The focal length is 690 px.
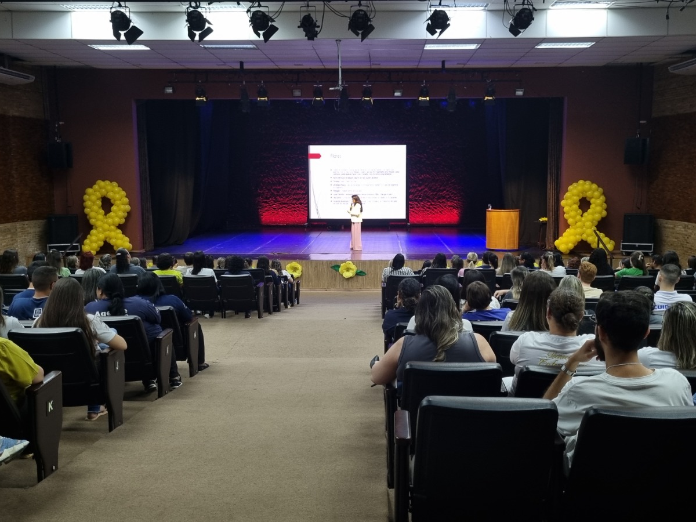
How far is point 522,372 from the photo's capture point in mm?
2805

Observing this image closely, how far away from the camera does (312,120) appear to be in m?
17.8

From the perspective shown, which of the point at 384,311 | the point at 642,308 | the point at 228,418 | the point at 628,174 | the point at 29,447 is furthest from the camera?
the point at 628,174

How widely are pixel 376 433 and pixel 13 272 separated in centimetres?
507

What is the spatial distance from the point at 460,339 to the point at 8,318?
261cm

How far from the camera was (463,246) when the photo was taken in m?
14.4

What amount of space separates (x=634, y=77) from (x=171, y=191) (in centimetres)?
1031

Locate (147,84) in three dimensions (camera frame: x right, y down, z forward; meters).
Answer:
(-4.16, -3.64, 14.25)

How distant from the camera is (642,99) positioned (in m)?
13.9

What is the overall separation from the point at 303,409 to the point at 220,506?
161 cm

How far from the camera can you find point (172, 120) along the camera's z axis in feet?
52.2

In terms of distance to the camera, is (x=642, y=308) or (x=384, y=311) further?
(x=384, y=311)

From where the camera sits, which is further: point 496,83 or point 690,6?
point 496,83

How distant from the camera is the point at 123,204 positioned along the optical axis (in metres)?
14.2

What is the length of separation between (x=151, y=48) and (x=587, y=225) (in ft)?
29.2

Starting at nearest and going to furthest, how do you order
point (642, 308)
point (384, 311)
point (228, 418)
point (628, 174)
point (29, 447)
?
1. point (642, 308)
2. point (29, 447)
3. point (228, 418)
4. point (384, 311)
5. point (628, 174)

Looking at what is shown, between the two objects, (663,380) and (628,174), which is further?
(628,174)

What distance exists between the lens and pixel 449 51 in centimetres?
1188

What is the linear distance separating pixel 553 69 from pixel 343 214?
6.22m

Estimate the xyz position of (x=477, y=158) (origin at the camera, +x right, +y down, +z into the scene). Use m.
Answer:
(3.39, -2.67, 17.91)

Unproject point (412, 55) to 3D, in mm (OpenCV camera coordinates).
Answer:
(1143, -3666, 12242)

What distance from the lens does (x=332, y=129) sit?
58.2 feet

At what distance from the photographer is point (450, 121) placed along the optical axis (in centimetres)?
1773
